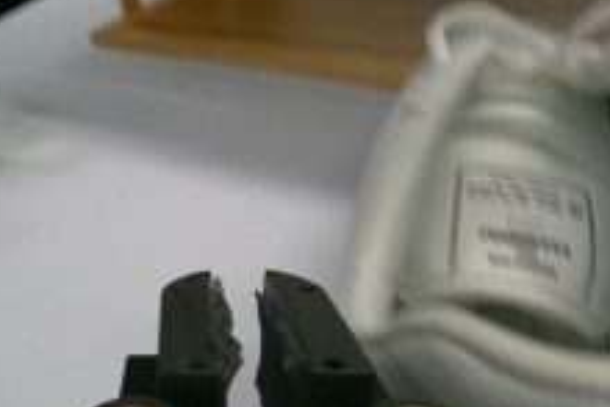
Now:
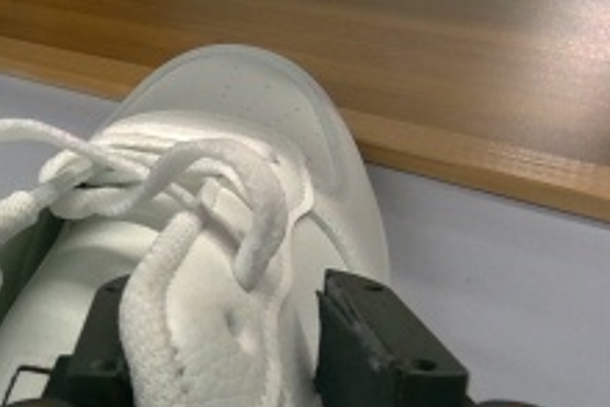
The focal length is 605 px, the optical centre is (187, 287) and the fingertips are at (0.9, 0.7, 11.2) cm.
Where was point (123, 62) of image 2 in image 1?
[366, 56]
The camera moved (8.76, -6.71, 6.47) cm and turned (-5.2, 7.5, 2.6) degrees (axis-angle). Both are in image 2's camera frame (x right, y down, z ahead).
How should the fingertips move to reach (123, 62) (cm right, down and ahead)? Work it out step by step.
Same point in image 1: (366, 56)
Lens distortion: small
With the camera's turn undone = (366, 56) rotated by (5.2, -7.5, -2.6) degrees = (276, -8)
Disparity in x = 276 − 123 = 153 px
Pixels from centre = 276 − 187 = 89 px
Depth = (focal length × move right − pixels from centre × move ahead) / disparity = (605 × 8.76 − 89 × 6.47) / 153 = (5299.8 − 575.83) / 153 = 4723.97 / 153 = 30.9 cm
Right of the camera = (x − centre x) × depth / focal length = (123 − 187) × 30.9 / 605 = -3.3 cm
Down from the camera = (y − centre y) × depth / focal length = (62 − 287) × 30.9 / 605 = -11.5 cm
Offset = (right, down, depth) − fingertips = (-3.3, -11.5, 30.9) − (0.9, 0.7, 11.2) = (-4.2, -12.2, 19.7) cm
Between the fingers? no
